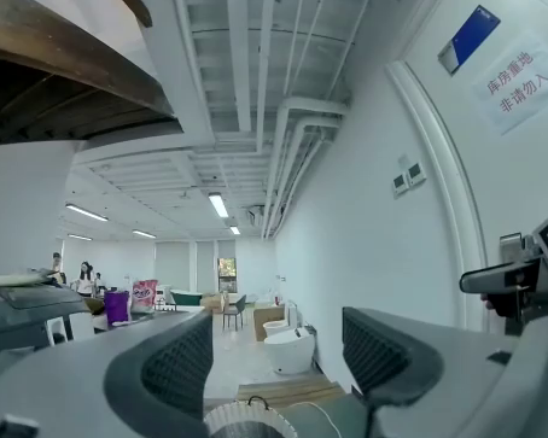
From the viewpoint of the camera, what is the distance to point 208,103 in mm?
1439

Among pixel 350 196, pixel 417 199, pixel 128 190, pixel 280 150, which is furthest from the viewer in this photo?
pixel 128 190

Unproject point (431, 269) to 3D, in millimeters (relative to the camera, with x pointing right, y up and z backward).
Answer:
(645, -209, -587)

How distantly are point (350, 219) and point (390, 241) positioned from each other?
454mm

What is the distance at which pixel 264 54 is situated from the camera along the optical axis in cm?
81.3

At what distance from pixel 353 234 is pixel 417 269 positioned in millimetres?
609

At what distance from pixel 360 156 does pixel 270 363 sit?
2798 millimetres

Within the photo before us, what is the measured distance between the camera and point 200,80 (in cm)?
110.1

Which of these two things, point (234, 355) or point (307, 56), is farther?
point (234, 355)

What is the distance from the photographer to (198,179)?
266.5 centimetres

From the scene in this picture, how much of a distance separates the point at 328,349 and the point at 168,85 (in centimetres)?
277.2

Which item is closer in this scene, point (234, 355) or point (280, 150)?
point (280, 150)

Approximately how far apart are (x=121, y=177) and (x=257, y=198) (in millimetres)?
2538

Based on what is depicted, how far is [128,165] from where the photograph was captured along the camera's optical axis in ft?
7.096

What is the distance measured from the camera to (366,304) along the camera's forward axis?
1063mm

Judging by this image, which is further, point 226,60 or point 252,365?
point 252,365

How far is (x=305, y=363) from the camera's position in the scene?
1943mm

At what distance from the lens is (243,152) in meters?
1.718

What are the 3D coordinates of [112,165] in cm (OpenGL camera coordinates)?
(-234.1, 77.2, -208.4)

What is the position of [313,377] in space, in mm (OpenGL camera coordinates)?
(453, -1868, -1706)

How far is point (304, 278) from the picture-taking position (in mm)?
2665

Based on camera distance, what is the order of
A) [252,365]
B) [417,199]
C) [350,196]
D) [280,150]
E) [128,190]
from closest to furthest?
[417,199] < [350,196] < [280,150] < [252,365] < [128,190]

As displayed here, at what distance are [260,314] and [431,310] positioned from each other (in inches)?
122.90
